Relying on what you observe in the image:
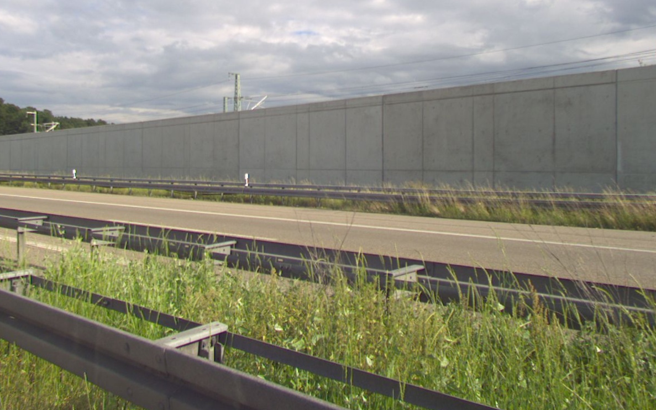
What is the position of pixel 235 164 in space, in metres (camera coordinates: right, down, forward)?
(-5.75, -2.41, 33.62)

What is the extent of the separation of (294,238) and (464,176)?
49.7 ft

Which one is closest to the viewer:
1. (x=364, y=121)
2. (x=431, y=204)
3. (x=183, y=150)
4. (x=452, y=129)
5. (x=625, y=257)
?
(x=625, y=257)

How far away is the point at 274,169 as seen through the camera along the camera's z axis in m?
31.7

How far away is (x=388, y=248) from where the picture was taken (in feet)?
35.3

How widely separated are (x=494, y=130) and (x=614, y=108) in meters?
4.46

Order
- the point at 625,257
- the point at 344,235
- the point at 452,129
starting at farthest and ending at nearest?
the point at 452,129 > the point at 344,235 > the point at 625,257

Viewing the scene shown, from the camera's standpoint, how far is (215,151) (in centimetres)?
3457

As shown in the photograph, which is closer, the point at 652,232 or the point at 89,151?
the point at 652,232

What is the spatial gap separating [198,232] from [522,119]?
16211 millimetres

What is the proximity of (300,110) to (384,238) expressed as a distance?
19004 mm

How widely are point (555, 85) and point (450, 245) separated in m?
14.6

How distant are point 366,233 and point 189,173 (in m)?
25.0

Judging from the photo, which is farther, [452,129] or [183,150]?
[183,150]

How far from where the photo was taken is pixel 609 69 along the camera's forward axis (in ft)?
71.9

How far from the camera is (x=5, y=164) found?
164 feet

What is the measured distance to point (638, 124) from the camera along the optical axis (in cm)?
2156

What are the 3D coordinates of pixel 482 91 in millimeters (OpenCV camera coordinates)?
(6718, -4864, 24664)

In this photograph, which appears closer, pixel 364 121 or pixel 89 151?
pixel 364 121

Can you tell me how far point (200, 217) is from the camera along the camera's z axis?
1689 cm

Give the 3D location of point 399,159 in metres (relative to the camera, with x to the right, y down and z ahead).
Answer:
(3.40, -2.14, 27.19)

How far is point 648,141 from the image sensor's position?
21.4m

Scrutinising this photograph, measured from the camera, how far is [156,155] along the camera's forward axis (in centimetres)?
3809
